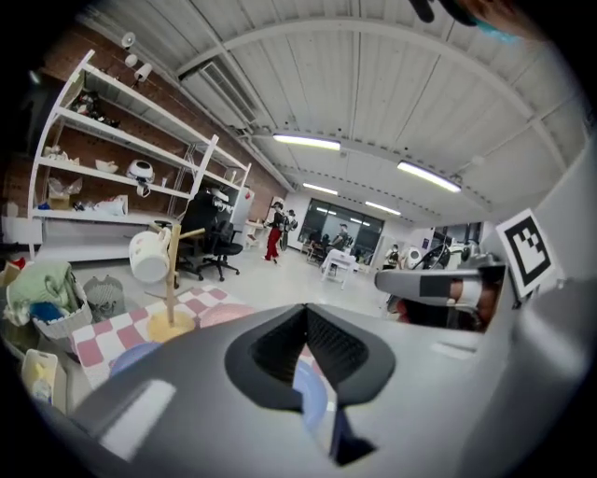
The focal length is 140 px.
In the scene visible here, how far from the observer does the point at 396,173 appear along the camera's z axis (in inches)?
99.83

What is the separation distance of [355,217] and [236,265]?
4355mm

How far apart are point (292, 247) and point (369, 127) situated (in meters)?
4.618

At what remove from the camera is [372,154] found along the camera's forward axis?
2.024 meters

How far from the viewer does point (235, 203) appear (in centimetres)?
259.8

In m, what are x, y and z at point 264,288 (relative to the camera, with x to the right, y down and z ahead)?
(-0.568, 0.810, 2.029)

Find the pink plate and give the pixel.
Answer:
(229, 314)

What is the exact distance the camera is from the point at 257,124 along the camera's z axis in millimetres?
2380

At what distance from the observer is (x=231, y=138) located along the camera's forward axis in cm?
252.0

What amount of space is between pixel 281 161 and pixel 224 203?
255.2 cm

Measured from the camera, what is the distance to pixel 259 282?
7.146 feet

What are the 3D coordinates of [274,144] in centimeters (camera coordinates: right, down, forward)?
(-66.7, -229.1, 308.7)

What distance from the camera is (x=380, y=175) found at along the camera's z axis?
114.45 inches

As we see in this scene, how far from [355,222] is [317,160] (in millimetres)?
2767

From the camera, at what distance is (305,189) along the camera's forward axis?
5.230m

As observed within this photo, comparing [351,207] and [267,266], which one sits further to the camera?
[351,207]

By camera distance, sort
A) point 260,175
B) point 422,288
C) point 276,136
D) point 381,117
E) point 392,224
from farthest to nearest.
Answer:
point 392,224 → point 260,175 → point 276,136 → point 381,117 → point 422,288

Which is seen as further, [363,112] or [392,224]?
[392,224]
